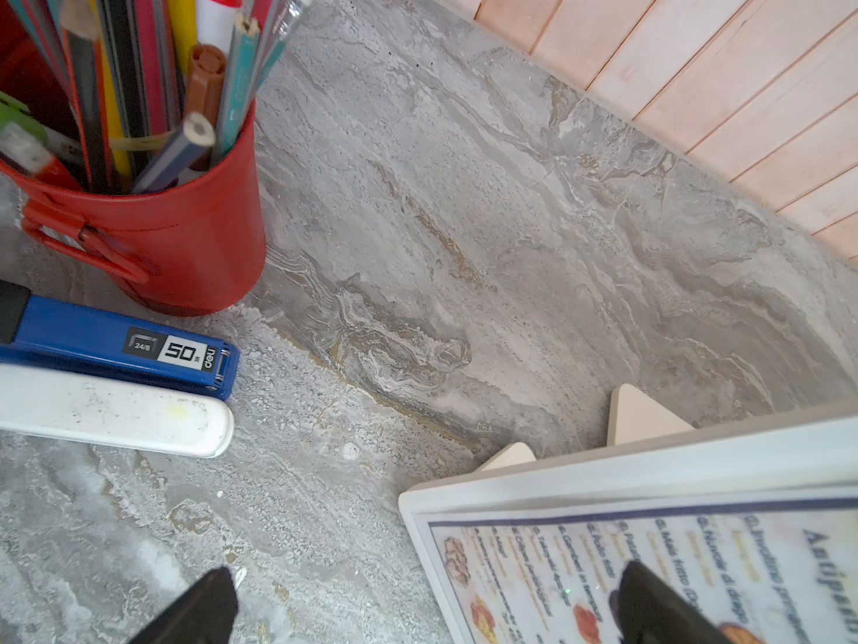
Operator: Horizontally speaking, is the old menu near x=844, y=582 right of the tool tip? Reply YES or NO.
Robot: YES
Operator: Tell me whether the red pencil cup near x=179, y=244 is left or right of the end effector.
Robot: For the red pencil cup near x=179, y=244, it's left.
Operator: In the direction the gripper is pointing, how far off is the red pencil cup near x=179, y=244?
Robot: 110mm along the approach axis.
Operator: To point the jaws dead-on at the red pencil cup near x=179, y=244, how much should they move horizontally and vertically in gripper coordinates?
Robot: Move 106mm left and 52mm up.
